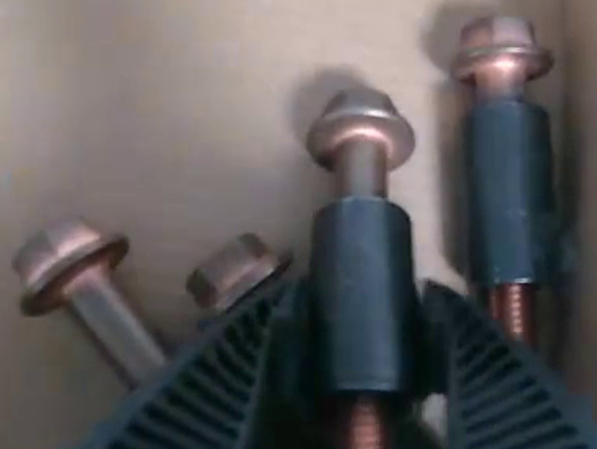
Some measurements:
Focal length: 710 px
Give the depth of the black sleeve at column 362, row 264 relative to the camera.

It's 11.7 cm away.

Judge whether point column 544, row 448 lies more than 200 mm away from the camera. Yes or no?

no

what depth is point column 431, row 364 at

11.4 cm.

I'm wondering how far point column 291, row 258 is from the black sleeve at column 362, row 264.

About 2.6 cm apart.

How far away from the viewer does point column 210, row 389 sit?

Close to 10.0 cm.

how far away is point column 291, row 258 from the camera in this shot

About 14.1 cm from the camera.

